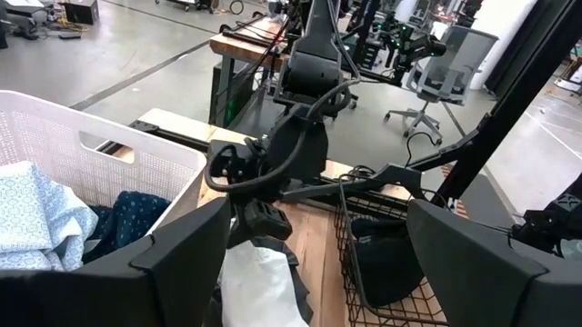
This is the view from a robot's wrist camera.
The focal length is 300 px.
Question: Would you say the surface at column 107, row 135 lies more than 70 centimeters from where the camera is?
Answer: no

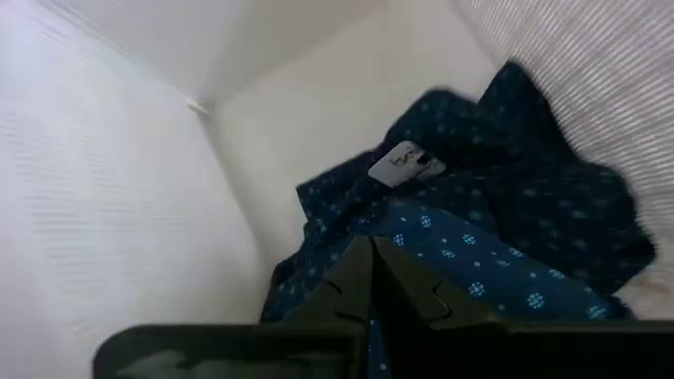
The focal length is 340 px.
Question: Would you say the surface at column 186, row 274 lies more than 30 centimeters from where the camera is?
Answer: no

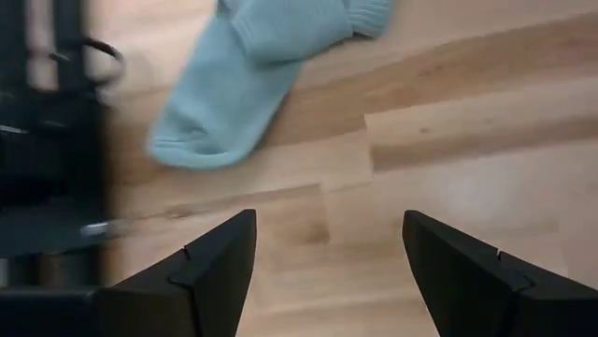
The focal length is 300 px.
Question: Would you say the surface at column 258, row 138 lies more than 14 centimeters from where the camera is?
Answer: yes

